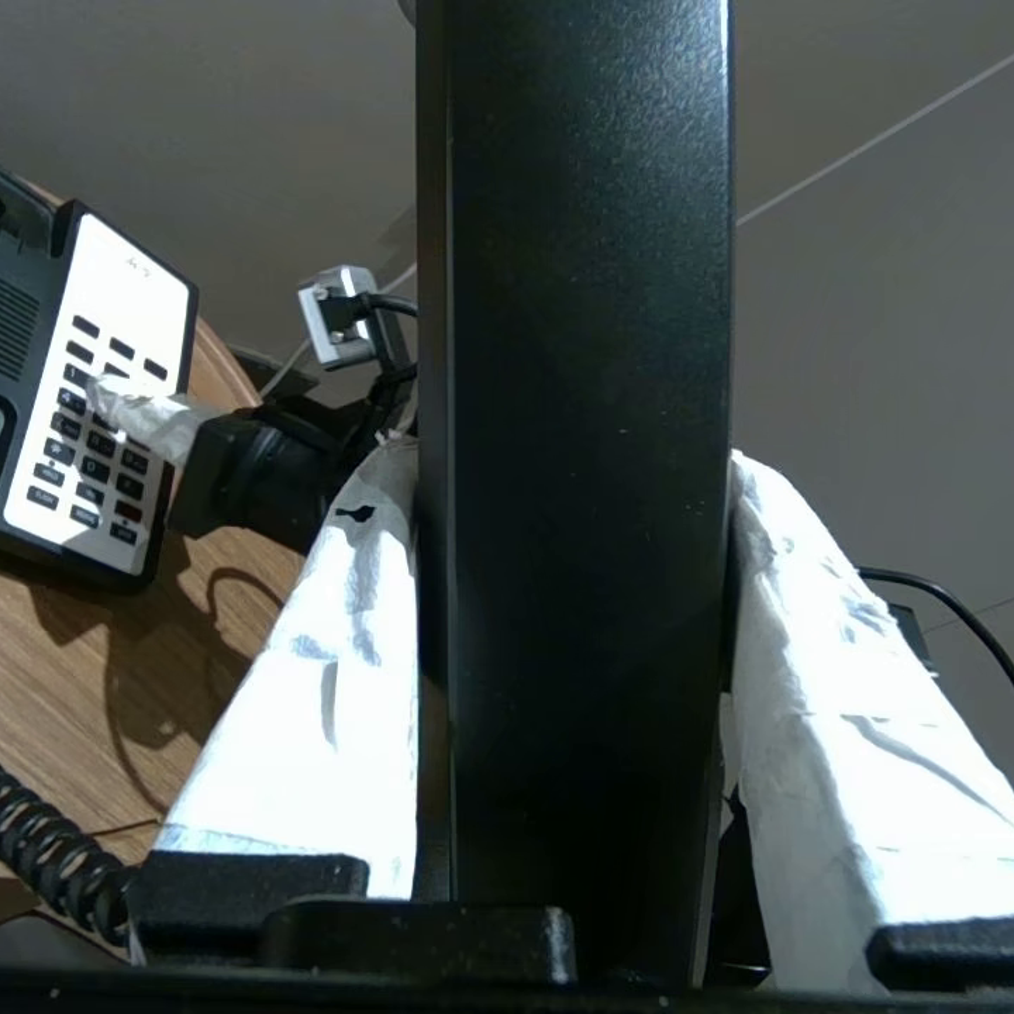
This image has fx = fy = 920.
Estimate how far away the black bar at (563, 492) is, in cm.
11.8
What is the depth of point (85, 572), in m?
0.453
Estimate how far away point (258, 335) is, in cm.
99.8
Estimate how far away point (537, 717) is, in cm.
11.7
